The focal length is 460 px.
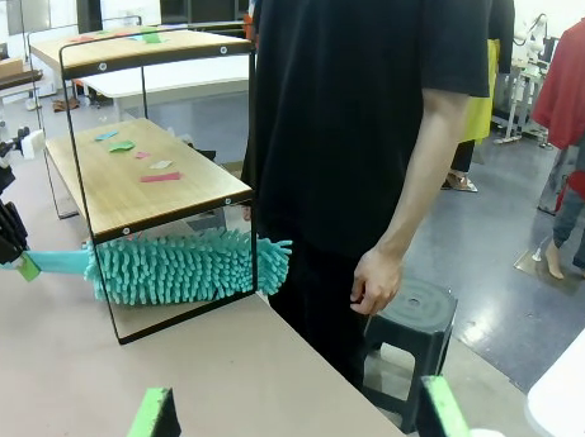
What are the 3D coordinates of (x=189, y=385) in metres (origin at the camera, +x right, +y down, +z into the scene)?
(-0.117, 0.189, 0.486)

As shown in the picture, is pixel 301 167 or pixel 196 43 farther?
pixel 301 167

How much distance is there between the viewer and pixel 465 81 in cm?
54.8

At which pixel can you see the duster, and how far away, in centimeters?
(184, 267), 59.7 centimeters

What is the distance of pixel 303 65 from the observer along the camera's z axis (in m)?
0.670

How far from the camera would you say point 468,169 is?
10.907ft

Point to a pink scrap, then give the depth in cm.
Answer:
[159,177], 59.7 cm

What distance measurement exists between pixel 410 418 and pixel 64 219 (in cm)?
112.0

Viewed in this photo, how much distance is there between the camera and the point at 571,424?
0.429 m

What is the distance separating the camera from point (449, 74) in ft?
1.807

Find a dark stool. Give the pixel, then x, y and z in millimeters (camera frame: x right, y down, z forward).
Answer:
(406, 338), at (333, 344, 1263)

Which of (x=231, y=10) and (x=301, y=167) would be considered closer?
(x=301, y=167)

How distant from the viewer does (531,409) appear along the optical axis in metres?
0.453

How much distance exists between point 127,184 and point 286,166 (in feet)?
0.931

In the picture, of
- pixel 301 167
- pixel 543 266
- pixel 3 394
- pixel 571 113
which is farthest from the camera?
pixel 543 266

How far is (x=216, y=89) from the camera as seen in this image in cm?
187.6

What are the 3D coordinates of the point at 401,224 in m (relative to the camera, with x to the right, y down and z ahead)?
(0.156, 0.008, 0.642)

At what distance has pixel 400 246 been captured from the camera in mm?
657

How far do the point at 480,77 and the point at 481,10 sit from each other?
9.3 cm

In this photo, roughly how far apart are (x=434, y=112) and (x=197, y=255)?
14.83 inches
